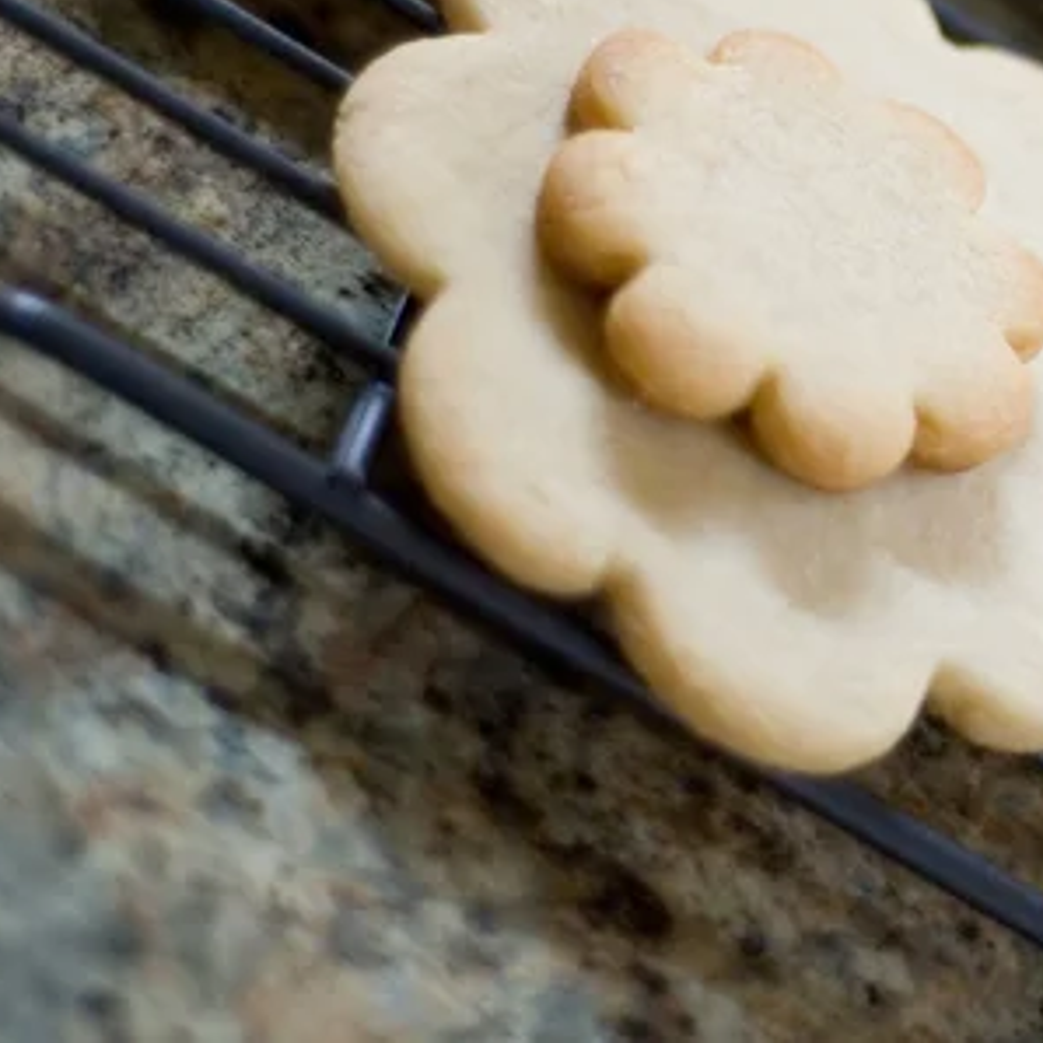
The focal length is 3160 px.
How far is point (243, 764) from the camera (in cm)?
24.8
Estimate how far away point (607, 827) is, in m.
0.26
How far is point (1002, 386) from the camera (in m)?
0.26
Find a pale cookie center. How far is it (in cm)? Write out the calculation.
Location: (796, 257)
Edge pixels: (575, 99), (1027, 425)
Apparent size = √((1027 - 575)² + (425 - 99)²) = 557 px
Real size ≈ 4.5 cm
Depth = focal length × real size / apparent size = 3160 × 4.5 / 557 = 25.5 cm
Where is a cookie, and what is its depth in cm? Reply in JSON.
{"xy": [701, 498], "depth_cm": 25.1}
